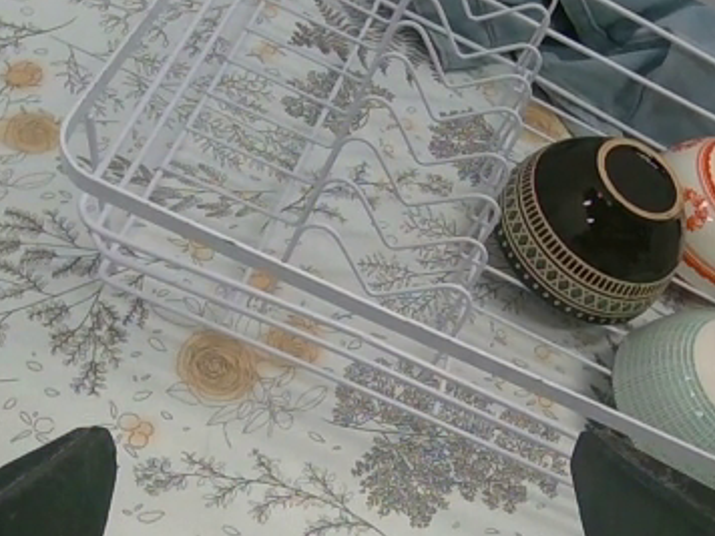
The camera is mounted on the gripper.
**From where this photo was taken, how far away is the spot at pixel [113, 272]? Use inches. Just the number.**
15

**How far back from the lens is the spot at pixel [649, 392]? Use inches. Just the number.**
16

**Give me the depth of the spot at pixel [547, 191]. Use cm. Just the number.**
42

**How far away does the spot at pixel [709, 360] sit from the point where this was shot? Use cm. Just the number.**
39

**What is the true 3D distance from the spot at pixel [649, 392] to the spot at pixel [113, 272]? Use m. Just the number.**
0.28

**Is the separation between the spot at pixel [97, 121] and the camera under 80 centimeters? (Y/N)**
Y.

